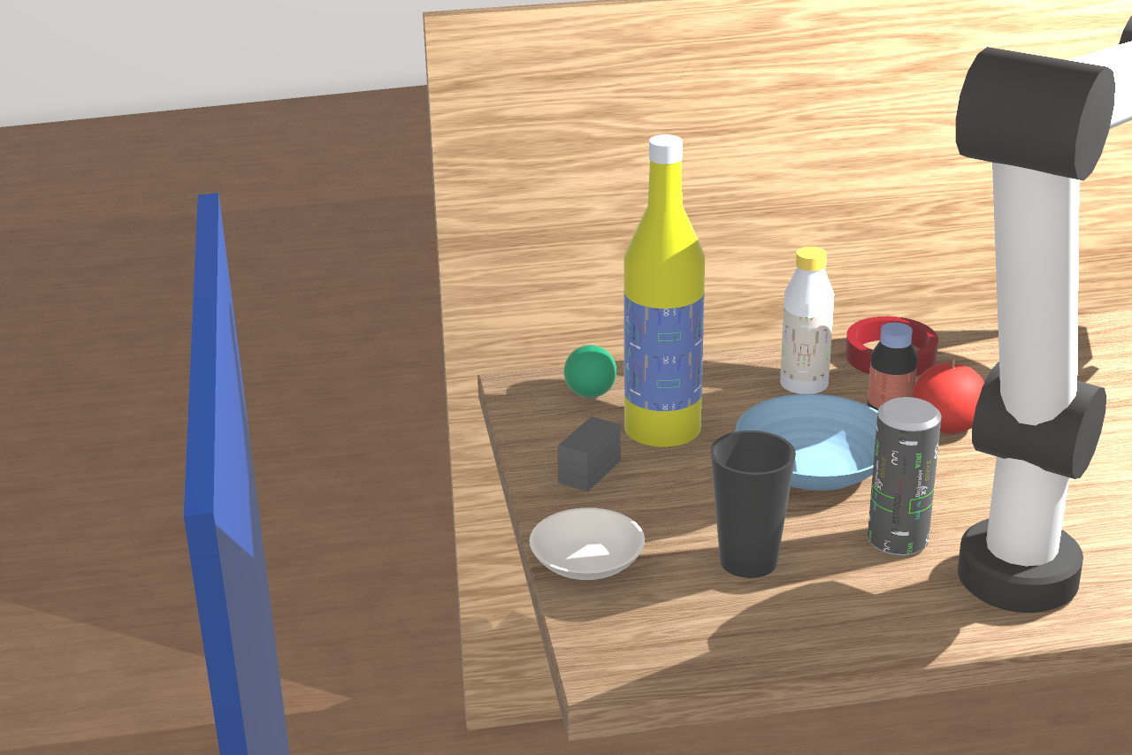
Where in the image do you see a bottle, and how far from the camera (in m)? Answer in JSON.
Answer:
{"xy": [892, 365], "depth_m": 1.643}

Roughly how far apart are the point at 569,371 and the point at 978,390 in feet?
1.314

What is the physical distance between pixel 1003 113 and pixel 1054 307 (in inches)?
7.16

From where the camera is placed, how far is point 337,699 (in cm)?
243.5

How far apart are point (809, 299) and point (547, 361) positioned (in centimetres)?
51.0

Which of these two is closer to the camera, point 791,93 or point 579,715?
point 579,715

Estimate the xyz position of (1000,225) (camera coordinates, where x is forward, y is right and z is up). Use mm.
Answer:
(1206, 310, 108)

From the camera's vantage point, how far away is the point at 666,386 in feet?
5.289

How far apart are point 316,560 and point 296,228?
1352 millimetres

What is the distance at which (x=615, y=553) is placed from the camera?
4.857 feet

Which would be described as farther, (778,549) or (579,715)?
(778,549)

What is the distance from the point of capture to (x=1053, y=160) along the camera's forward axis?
1.120m

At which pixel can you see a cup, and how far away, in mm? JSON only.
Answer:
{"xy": [751, 499], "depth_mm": 1404}

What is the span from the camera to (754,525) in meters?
1.419

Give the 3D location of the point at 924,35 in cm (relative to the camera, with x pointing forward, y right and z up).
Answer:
(199.1, 42.2, 40.2)

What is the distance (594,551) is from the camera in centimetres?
148.5

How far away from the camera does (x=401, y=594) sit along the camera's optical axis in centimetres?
265.5

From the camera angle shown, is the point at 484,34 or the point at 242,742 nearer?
the point at 242,742

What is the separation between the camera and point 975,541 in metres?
1.433
